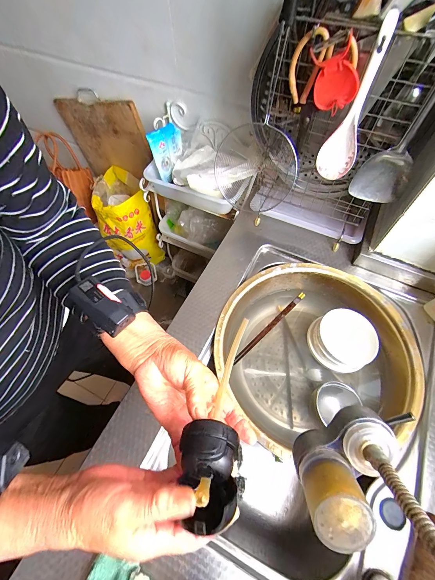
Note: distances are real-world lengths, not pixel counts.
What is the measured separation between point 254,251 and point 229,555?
537mm

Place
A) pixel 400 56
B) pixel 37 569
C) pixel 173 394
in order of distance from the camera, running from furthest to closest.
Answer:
1. pixel 400 56
2. pixel 37 569
3. pixel 173 394

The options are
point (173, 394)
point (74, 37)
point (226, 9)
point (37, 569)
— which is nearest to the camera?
point (173, 394)

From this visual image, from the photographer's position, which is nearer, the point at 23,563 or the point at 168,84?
the point at 23,563

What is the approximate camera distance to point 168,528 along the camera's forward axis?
227 mm

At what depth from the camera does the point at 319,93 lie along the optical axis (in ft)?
1.390

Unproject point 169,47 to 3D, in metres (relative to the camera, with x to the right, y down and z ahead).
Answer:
(-0.116, -0.584, 0.637)

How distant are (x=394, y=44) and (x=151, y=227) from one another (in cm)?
81.9

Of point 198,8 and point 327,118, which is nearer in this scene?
point 327,118

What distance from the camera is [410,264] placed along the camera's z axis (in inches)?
21.81

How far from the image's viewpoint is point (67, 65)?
0.754 metres

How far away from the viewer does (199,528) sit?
215mm

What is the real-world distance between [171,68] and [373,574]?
1.054 metres

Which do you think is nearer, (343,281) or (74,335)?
(74,335)

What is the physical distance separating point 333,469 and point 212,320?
326mm

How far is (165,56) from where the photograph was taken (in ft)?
2.159

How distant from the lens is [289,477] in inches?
22.32

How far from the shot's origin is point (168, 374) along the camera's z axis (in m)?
0.294

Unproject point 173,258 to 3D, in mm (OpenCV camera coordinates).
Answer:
(-190, -133, 1127)

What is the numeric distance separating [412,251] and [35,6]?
1060 mm

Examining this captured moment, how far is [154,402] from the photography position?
300 millimetres

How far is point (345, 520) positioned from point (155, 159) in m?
0.774

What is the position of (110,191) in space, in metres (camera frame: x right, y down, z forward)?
(-0.416, -0.381, 1.027)
